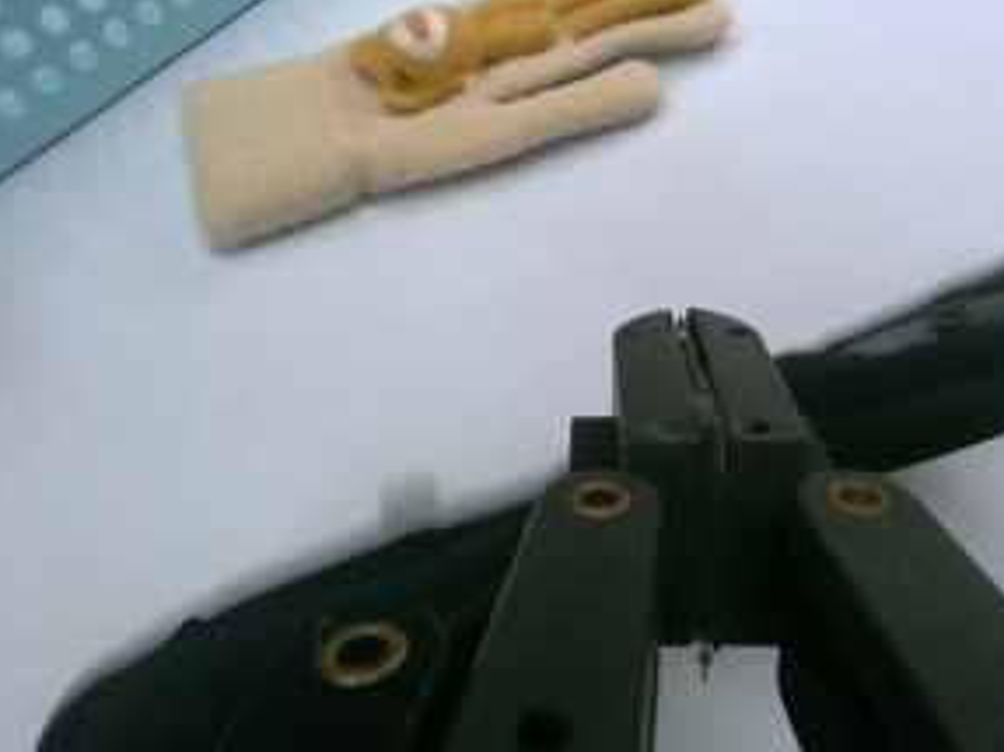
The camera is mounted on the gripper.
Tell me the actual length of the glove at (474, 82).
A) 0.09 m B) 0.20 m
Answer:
B
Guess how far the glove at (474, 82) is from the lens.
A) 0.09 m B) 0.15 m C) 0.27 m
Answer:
C
